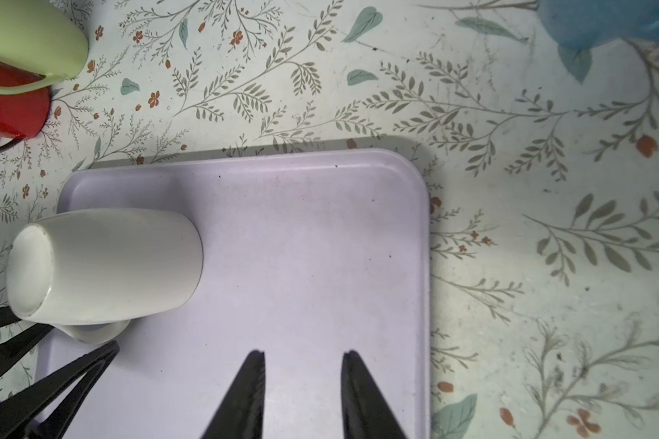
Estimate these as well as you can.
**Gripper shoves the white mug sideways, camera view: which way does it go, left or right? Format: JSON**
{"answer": "left"}

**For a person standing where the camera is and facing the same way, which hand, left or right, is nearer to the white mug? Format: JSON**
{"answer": "left"}

